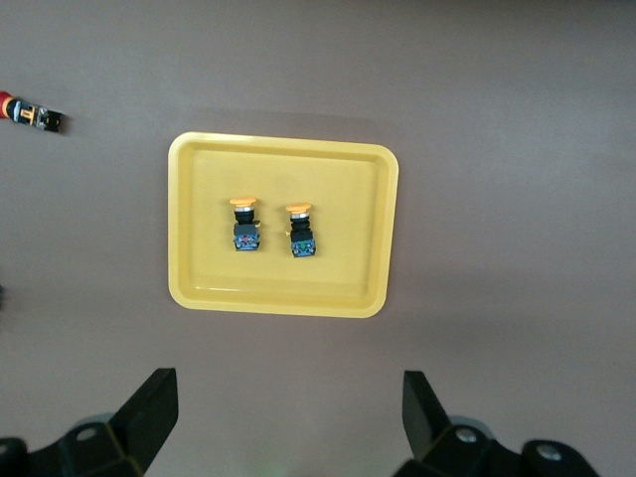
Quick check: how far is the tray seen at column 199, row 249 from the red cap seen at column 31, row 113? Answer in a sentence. I'd say 300 mm.
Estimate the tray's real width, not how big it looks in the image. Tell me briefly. Something like 334 mm.
